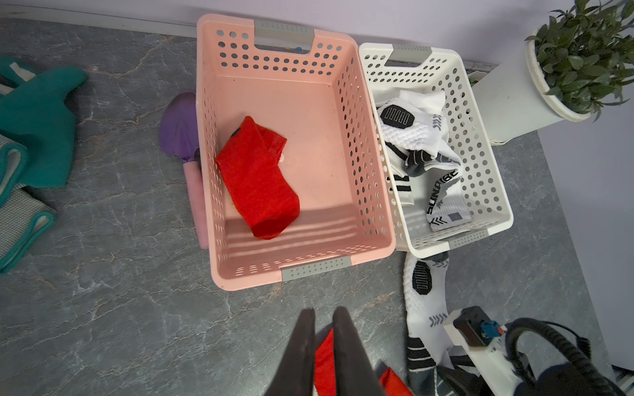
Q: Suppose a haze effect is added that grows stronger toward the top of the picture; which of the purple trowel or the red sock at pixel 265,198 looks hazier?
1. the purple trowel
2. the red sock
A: 1
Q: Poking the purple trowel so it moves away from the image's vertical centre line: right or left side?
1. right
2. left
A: 1
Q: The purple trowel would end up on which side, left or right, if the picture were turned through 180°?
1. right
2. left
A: 1
